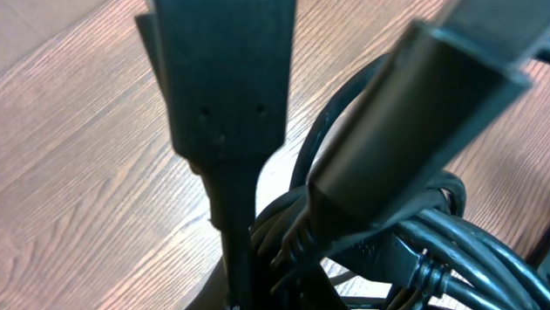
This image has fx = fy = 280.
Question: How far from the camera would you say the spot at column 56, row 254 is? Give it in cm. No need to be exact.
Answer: ~37 cm

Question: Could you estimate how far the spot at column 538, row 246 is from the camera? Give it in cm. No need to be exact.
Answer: ~38 cm

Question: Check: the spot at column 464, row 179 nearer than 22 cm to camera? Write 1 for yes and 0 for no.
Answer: 0

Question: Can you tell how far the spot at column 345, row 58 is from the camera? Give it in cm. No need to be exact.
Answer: ~46 cm

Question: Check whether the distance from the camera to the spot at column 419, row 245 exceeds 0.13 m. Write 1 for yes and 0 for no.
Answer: 0

